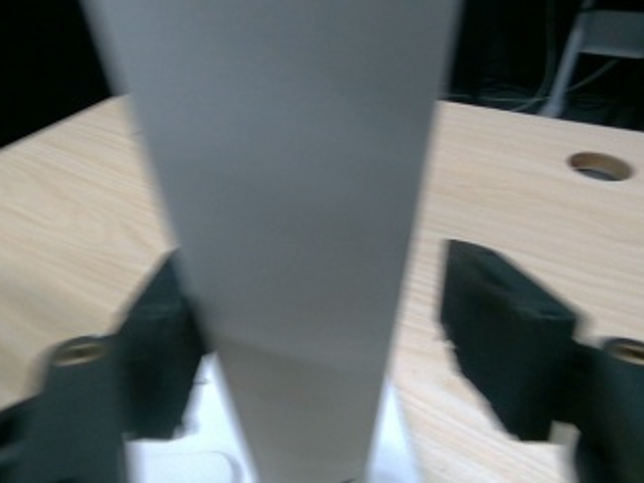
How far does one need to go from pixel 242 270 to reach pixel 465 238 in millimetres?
278

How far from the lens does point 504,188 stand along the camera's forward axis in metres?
0.37

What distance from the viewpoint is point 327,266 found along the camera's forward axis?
0.07 m

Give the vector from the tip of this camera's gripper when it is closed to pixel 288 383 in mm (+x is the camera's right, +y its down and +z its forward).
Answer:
(-7, 24, -20)

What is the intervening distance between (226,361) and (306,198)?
1.68 inches

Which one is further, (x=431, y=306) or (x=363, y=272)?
(x=431, y=306)

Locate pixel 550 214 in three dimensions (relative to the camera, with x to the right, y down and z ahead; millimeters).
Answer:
(172, -21, 344)

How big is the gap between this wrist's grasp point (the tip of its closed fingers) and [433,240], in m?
0.23

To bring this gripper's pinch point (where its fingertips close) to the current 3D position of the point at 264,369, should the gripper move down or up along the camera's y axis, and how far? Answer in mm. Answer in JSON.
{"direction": "down", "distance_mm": 20}

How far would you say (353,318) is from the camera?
79 mm

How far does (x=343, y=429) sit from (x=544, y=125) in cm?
44.2

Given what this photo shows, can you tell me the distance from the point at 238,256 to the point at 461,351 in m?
0.05

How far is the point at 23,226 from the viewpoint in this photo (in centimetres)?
34.4

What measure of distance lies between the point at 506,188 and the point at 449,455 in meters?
0.24

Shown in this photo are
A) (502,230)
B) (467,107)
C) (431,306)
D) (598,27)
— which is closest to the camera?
(431,306)

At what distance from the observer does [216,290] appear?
73mm

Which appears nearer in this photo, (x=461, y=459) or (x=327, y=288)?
(x=327, y=288)

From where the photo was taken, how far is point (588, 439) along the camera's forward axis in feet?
0.22

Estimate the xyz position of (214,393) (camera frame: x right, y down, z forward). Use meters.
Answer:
(-0.053, 0.075, 0.212)

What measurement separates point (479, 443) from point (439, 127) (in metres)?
0.33

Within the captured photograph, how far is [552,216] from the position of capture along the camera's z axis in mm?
343

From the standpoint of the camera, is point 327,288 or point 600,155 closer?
point 327,288

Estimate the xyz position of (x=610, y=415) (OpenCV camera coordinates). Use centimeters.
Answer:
(3.7, 2.3, 5.9)

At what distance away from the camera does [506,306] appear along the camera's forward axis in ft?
0.24

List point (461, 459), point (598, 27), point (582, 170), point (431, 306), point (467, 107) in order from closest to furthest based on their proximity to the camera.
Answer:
point (461, 459) → point (431, 306) → point (582, 170) → point (467, 107) → point (598, 27)

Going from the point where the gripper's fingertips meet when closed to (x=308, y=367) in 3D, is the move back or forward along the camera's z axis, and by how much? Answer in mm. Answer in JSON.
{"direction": "back", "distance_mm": 24}

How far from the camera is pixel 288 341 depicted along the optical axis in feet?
0.27
